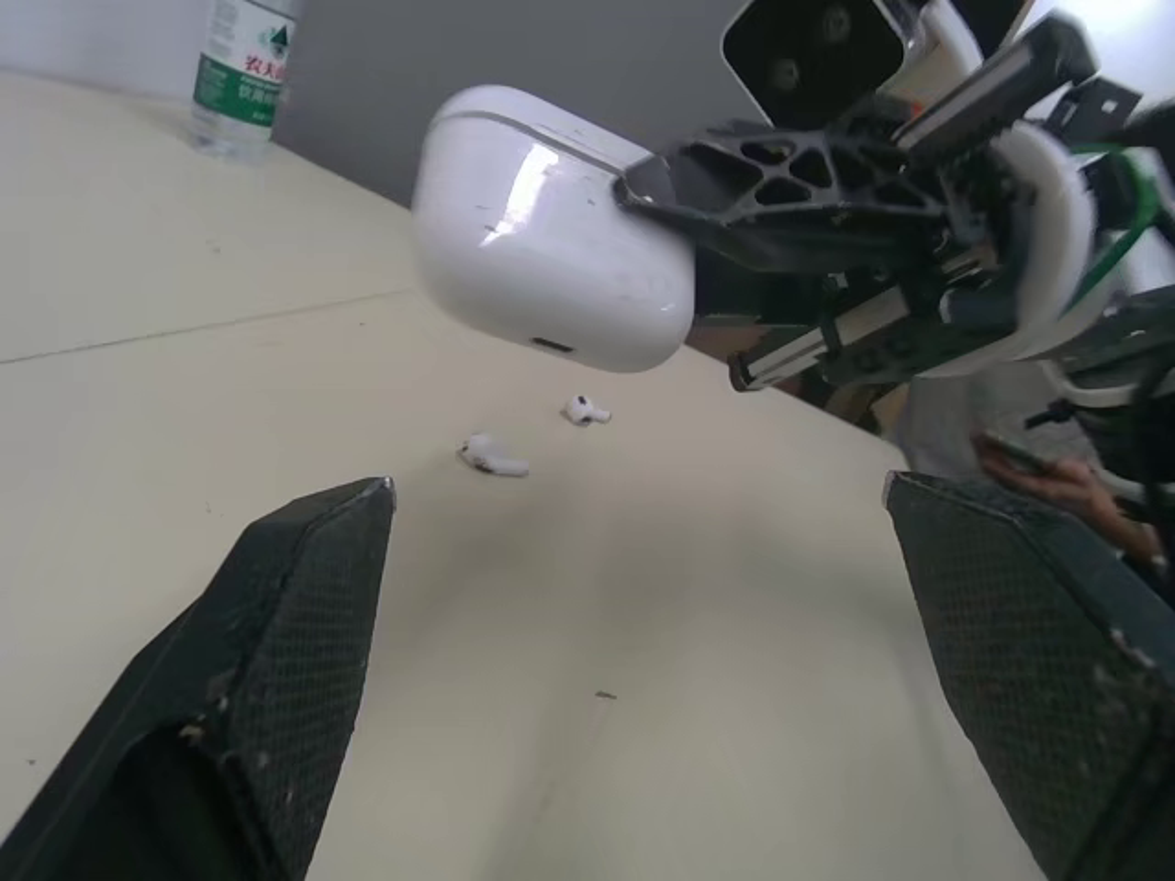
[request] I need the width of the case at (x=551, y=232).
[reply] 49 mm.
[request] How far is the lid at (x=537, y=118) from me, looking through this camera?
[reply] 121 mm.
